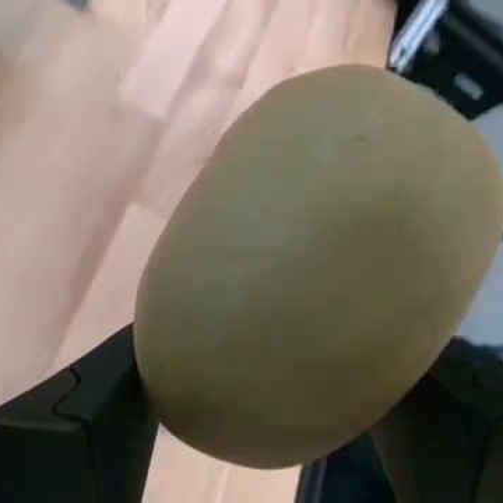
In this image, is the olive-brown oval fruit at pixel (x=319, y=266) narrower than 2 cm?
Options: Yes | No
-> No
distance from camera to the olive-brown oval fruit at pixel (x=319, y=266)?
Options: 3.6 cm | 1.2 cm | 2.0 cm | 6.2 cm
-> 6.2 cm
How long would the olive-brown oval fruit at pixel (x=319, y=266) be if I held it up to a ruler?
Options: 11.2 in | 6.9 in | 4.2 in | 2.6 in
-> 2.6 in
